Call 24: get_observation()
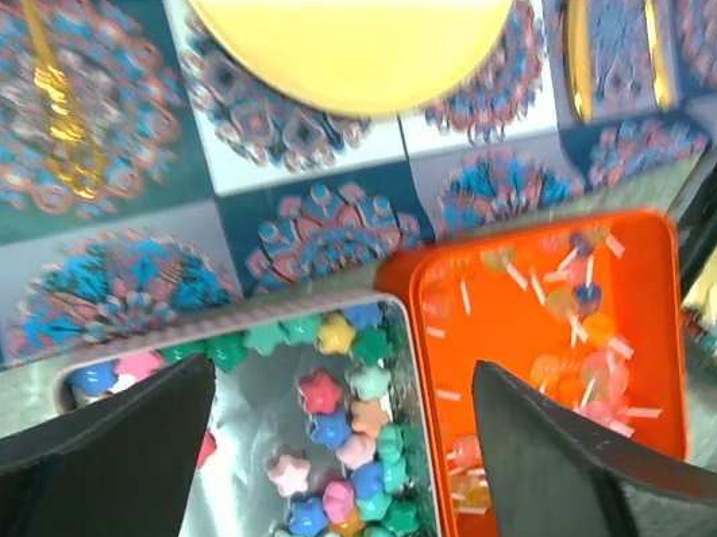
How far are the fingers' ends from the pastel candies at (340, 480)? 18.9 centimeters away.
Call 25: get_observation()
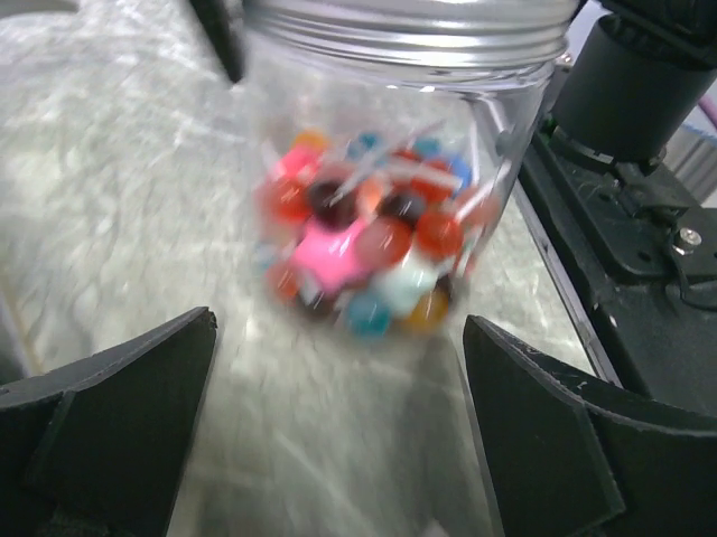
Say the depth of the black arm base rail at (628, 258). 19.6 centimeters, roughly.
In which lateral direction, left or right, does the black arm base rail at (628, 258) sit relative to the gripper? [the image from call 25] Right.
